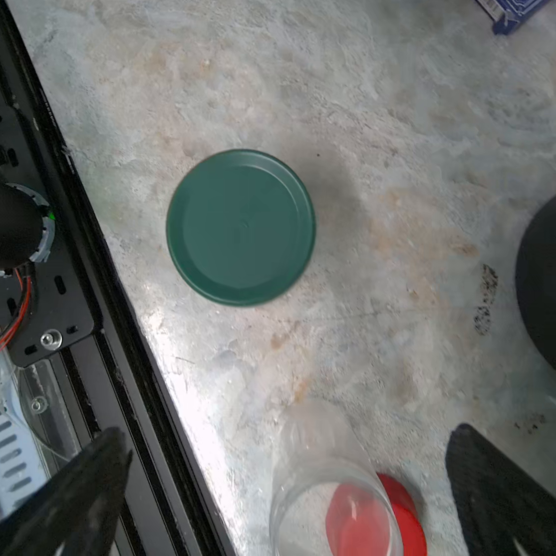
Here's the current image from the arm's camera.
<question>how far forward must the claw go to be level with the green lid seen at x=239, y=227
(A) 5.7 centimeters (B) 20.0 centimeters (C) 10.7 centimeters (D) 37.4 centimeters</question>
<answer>C</answer>
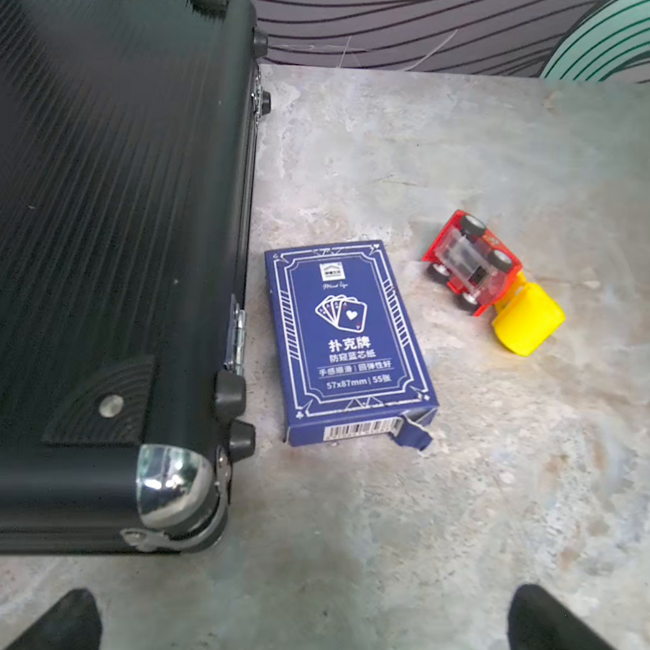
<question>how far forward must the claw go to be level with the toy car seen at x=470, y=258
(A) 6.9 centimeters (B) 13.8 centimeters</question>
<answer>B</answer>
